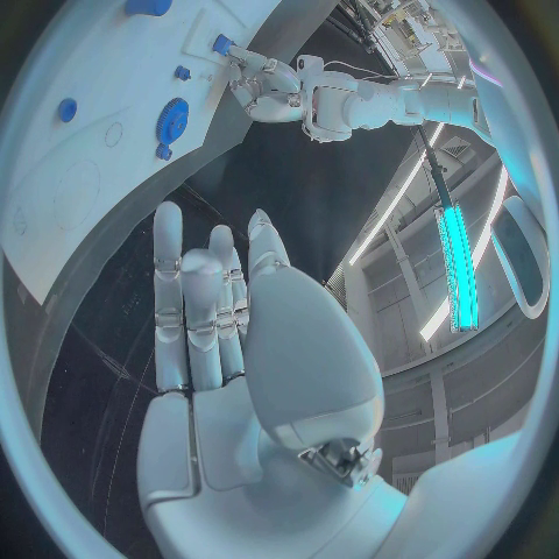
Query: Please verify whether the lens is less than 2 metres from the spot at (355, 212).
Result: Yes.
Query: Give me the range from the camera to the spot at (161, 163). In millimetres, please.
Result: Estimated at 204 millimetres.
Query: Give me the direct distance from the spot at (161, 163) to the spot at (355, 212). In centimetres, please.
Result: Looks like 109.9 centimetres.
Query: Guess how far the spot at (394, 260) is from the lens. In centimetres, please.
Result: 222.9 centimetres.
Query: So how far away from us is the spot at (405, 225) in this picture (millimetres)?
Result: The camera is 2195 millimetres from the spot at (405, 225).
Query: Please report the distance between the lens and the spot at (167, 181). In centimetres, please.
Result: I'd estimate 25.9 centimetres.
